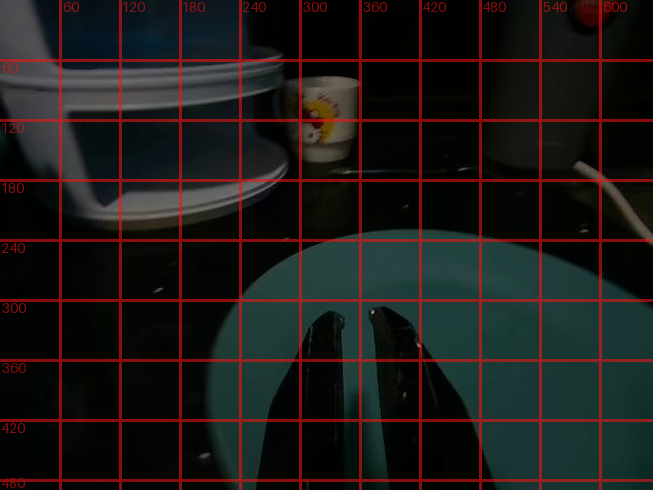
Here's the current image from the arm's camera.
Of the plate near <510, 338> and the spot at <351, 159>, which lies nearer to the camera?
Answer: plate near <510, 338>
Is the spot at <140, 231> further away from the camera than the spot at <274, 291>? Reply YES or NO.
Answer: YES
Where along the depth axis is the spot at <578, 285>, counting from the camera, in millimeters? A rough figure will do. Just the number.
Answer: 235
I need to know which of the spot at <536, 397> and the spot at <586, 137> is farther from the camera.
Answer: spot at <586, 137>
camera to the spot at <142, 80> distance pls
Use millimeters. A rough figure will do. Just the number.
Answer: 280
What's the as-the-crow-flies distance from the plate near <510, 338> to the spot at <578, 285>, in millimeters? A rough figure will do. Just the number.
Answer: 55
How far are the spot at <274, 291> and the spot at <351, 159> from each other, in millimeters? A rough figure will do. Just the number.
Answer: 275
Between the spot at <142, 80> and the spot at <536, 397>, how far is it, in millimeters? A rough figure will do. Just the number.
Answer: 302
